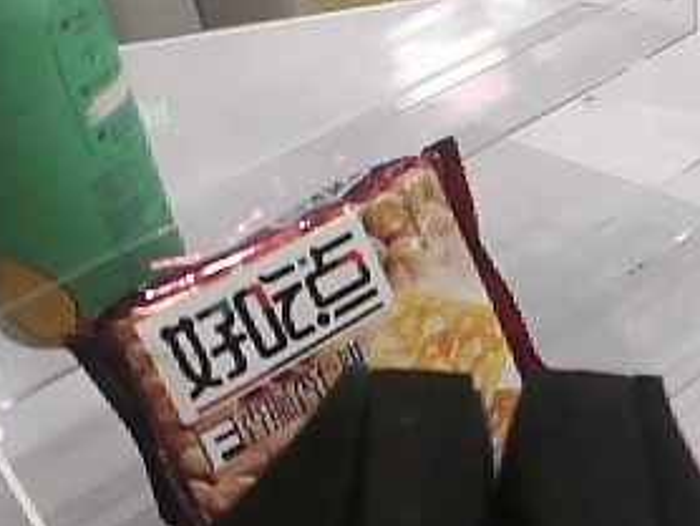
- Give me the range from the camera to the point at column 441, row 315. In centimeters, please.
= 42.0
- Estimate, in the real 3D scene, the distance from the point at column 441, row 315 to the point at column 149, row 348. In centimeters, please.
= 10.0
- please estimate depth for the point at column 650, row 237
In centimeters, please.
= 57.9
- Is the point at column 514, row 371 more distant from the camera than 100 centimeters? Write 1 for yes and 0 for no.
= 0
